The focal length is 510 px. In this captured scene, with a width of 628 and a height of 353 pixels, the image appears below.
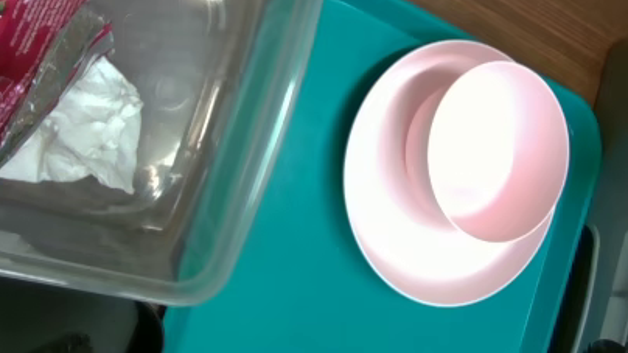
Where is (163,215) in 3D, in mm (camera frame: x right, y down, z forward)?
(-87, 23, 299)

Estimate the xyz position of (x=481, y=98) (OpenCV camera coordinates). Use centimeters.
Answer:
(11.9, -5.5, 35.4)

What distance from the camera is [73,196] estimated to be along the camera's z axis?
0.278 meters

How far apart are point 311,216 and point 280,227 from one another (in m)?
0.022

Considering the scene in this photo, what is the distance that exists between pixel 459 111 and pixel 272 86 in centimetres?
18.5

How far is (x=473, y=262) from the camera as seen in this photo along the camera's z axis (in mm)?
375

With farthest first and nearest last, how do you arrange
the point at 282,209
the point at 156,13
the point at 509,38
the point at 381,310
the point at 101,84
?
the point at 509,38, the point at 381,310, the point at 282,209, the point at 156,13, the point at 101,84

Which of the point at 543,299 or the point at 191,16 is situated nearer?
the point at 191,16

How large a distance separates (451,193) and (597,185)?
0.476ft

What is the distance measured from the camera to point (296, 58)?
215 mm

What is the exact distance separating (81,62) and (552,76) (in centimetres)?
35.0

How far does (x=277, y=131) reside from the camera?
216 millimetres

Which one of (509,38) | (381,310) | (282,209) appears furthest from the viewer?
(509,38)

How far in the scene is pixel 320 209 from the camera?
33.8 cm

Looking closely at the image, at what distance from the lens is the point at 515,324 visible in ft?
1.329

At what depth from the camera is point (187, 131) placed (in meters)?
0.301

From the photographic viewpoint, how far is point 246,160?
0.220 metres

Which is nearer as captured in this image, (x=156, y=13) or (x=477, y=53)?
(x=156, y=13)

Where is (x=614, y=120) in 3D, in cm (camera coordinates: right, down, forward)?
(25.4, -4.7, 41.1)

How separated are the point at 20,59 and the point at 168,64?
0.092 metres

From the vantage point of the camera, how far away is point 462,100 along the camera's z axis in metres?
0.353

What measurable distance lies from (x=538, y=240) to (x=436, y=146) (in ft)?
0.375
